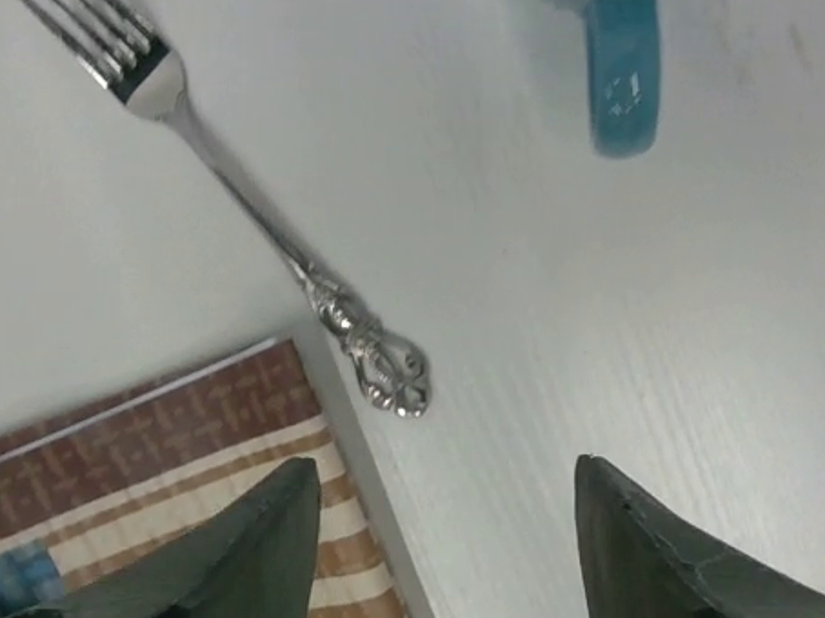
Query: If you stood opposite the camera facing the lens, which side is the silver fork at pixel (106, 33) on, left or right?
Result: right
Query: Pushing the silver fork at pixel (106, 33) in a straight line until it touches the blue handle at pixel (624, 2): which way does the silver fork at pixel (106, 33) travel in the camera's view, right or left?
Result: right
Query: From the camera's view, to which side is the blue handle at pixel (624, 2) displaced from the gripper, right or left?
Result: right
